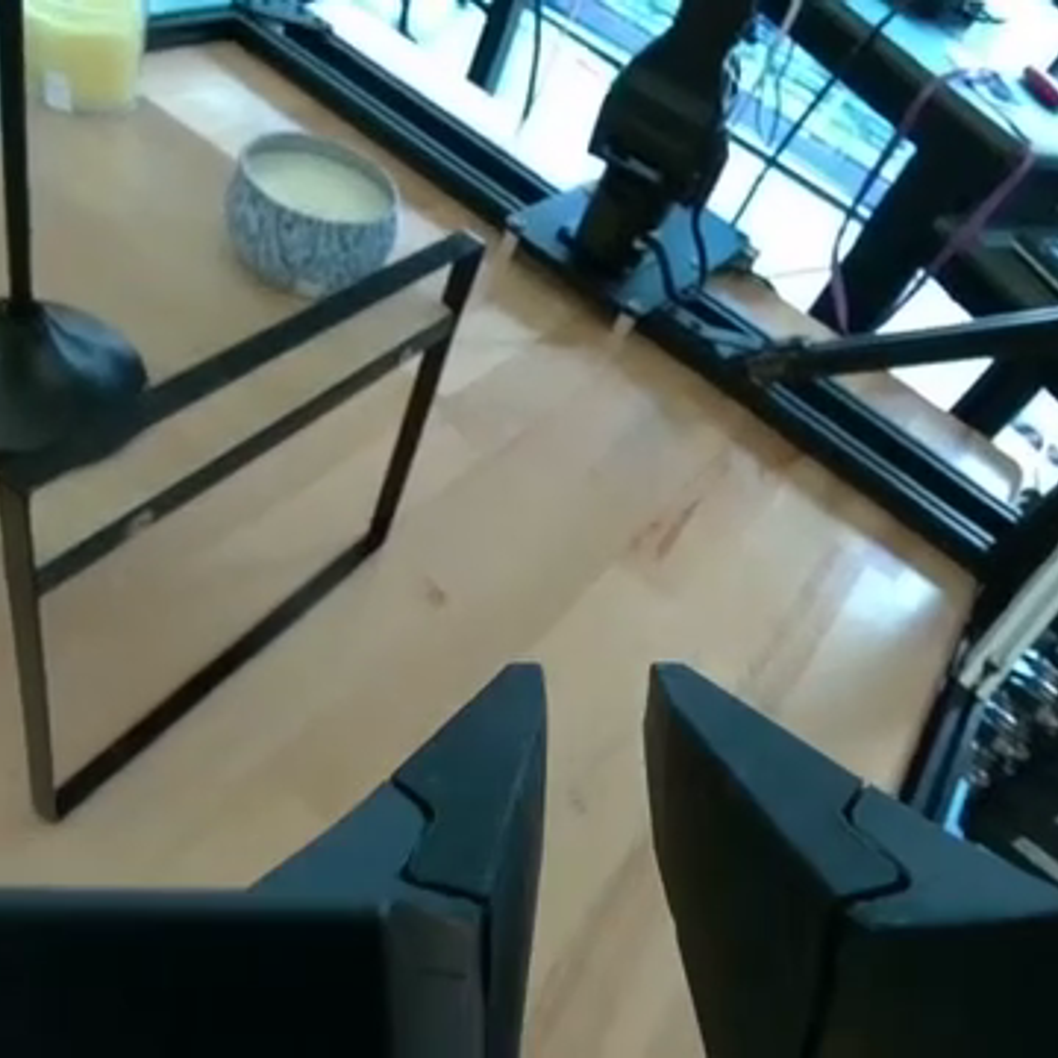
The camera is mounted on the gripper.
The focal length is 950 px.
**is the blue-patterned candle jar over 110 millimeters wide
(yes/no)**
no

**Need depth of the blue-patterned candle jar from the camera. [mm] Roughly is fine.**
338

